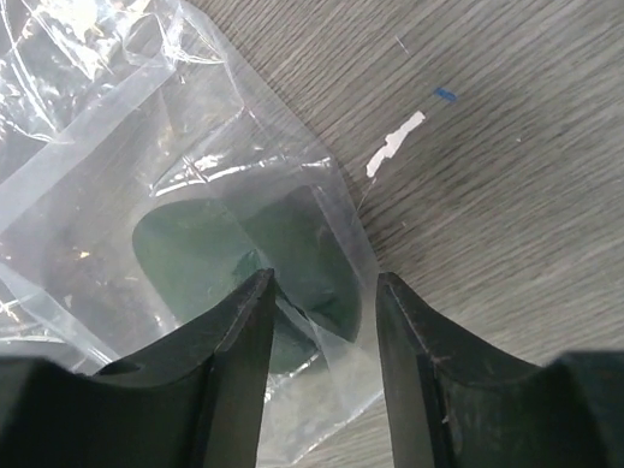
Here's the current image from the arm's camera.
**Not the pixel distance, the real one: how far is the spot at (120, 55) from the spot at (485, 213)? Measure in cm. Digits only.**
16.8

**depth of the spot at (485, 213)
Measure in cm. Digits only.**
16.5

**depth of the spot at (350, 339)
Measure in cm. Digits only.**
18.8

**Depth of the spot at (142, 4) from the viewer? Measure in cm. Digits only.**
19.9

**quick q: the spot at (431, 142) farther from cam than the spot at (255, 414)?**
yes

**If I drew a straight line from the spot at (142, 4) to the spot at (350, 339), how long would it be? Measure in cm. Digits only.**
16.4

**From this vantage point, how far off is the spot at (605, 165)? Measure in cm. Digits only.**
14.4

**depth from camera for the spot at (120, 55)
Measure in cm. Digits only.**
20.8

